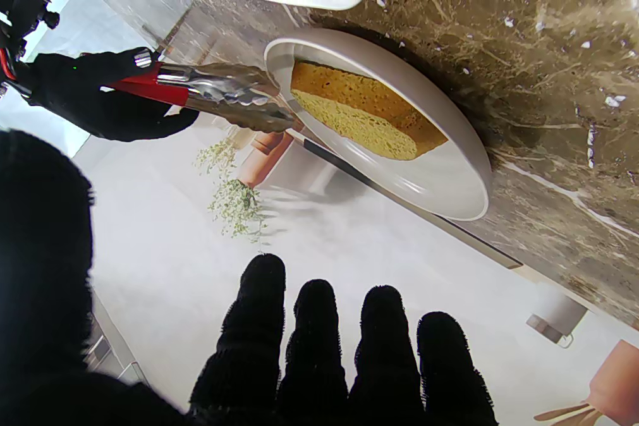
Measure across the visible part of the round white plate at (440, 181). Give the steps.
Real span ≈ 19.7 cm
Edge pixels: (275, 40), (489, 192)
Span in pixels = √((489 - 275)² + (192 - 40)²) = 262 px
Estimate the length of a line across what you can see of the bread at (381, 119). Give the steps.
Real span ≈ 14.5 cm
Edge pixels: (292, 72), (434, 147)
Span in pixels = √((434 - 292)² + (147 - 72)²) = 161 px
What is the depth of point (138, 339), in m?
0.814
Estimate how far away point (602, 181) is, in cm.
22.2
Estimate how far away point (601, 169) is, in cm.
21.2
